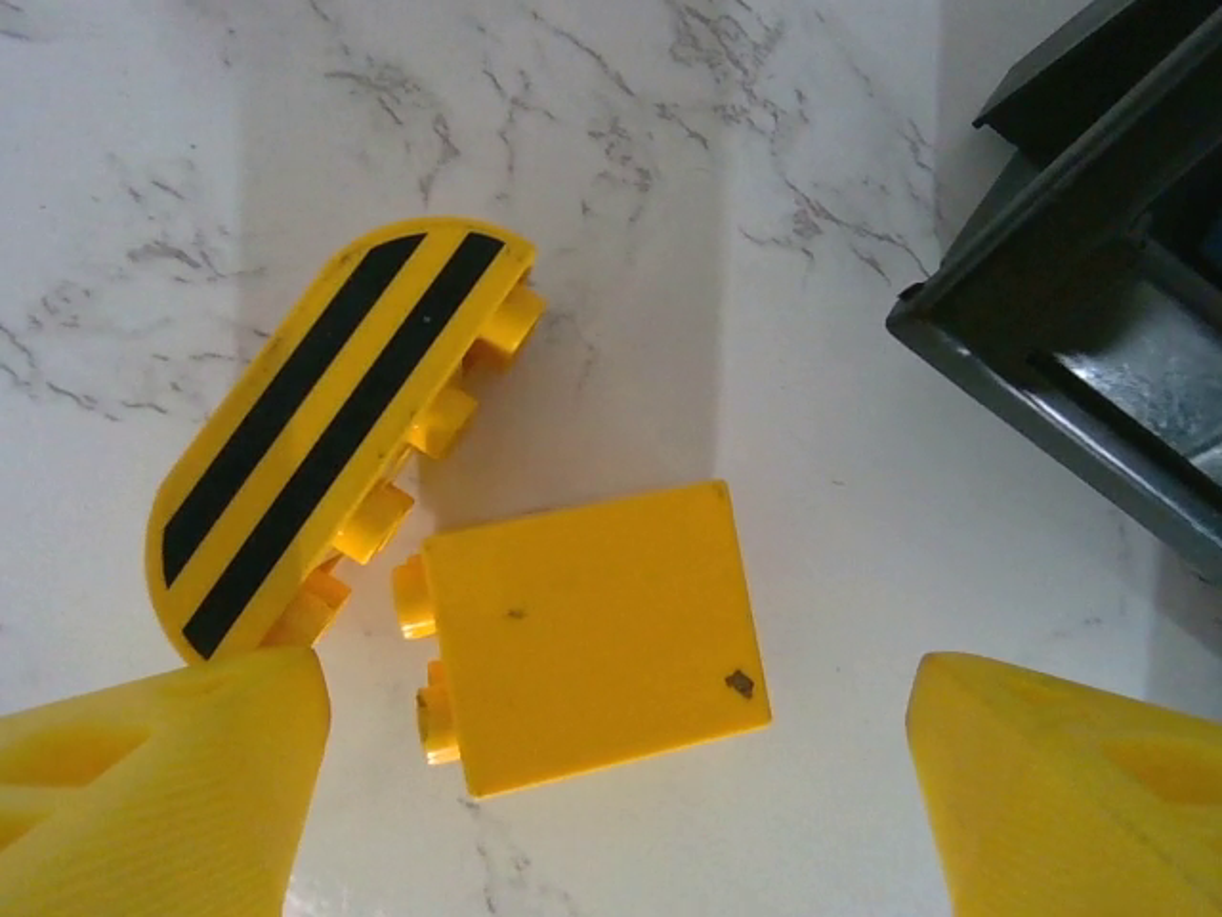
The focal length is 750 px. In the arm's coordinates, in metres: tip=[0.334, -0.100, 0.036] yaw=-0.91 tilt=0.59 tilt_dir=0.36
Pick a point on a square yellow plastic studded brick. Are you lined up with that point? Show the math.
Square yellow plastic studded brick: pixel (592, 640)
Going straight down, the gripper lands at: (615, 688)
Gap right in the picture ≈ -0.003 m
Gap up in the picture ≈ 0.006 m
Picture right, in the arm's axes = (cos(yaw), sin(yaw)) = (cos(-0.91), sin(-0.91)) = (0.614, -0.790)
Picture up, in the arm's axes = (-sin(yaw), cos(yaw)) = (0.790, 0.614)
Move = gap right × picture right + gap up × picture up = -0.003 × (0.614, -0.790) + 0.006 × (0.790, 0.614) = (0.003, 0.006) m
Target = tip + move = (0.334, -0.100) + (0.003, 0.006) = (0.337, -0.094) m
Length of the move = √(0.003² + 0.006²) = 0.007 m
Lined up (within 0.02 m)? 0.007 < 0.02, so yes
